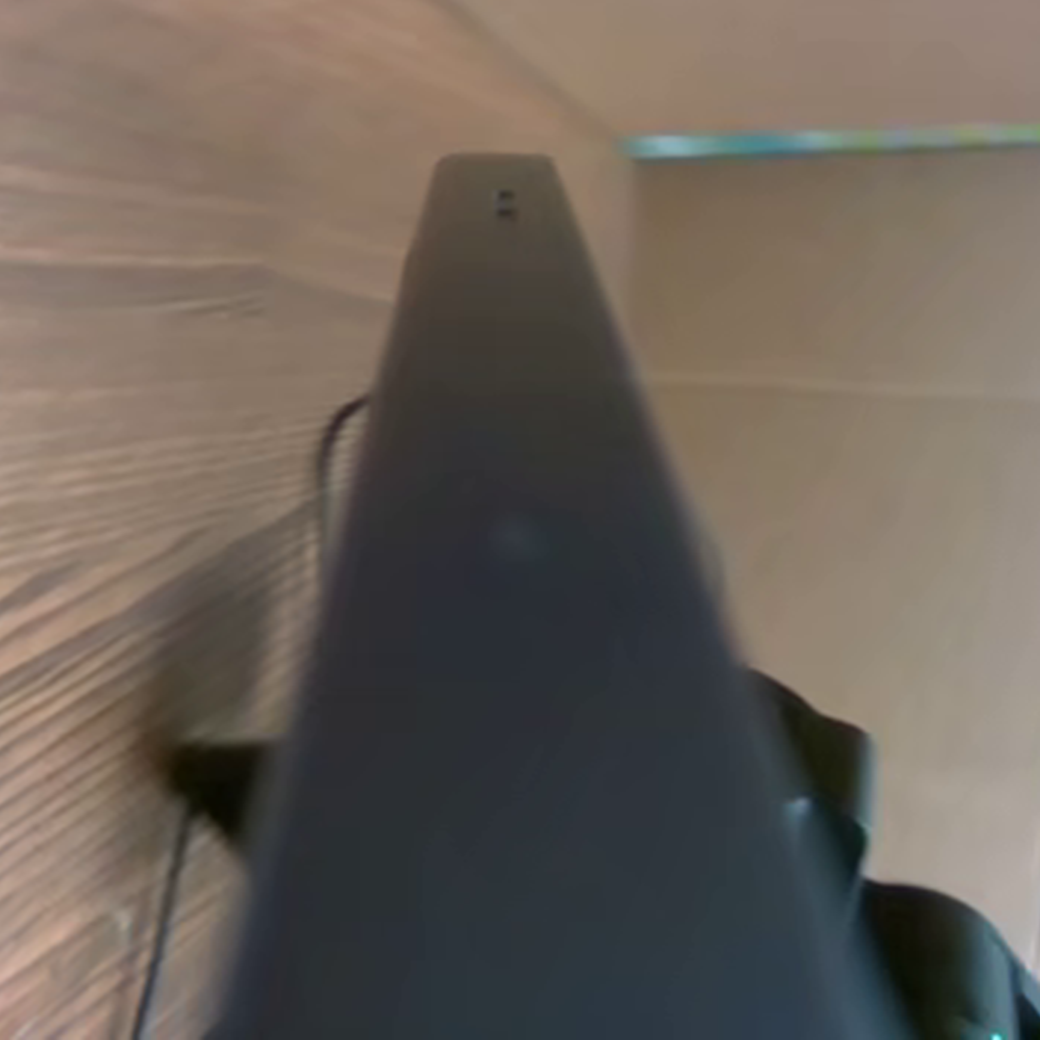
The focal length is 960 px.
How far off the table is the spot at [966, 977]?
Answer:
Approximately 273 millimeters
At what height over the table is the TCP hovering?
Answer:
Approximately 191 millimeters
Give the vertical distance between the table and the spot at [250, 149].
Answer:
Approximately 0 millimeters
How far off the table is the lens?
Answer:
Approximately 228 millimeters
